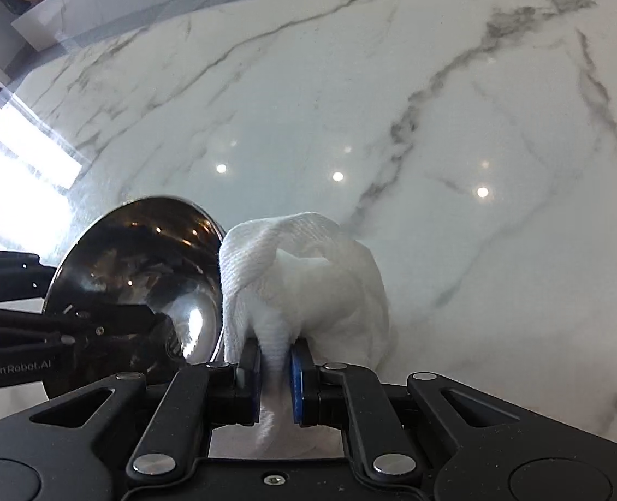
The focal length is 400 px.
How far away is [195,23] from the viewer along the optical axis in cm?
44.2

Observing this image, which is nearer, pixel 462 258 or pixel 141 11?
pixel 462 258

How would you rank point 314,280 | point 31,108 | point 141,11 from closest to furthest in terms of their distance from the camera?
point 314,280
point 31,108
point 141,11

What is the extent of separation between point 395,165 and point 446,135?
4.2 centimetres

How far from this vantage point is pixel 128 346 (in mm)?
212

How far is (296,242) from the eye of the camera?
13.2cm

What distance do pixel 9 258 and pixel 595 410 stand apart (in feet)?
1.136

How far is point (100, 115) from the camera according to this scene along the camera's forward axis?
1.371 ft

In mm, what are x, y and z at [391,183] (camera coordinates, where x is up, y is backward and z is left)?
(42, -251, -52)

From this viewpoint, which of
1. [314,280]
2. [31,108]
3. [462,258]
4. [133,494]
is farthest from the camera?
[31,108]

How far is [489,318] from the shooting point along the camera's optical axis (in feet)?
0.647

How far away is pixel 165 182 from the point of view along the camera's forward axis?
0.321m

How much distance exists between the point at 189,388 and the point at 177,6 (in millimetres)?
1806

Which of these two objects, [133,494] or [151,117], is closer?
[133,494]

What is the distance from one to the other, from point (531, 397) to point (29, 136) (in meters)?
0.651

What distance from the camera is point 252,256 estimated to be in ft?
0.405

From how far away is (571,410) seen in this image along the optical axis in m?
0.162

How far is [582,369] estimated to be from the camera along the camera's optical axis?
168mm

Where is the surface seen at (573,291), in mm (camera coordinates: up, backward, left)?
(-22, -186, -143)

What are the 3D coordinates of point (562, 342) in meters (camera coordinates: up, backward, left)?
(-0.047, -0.178, -0.132)

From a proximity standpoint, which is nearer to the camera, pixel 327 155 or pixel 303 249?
pixel 303 249

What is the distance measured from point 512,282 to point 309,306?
13.3 centimetres

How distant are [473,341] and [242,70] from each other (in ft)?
1.004
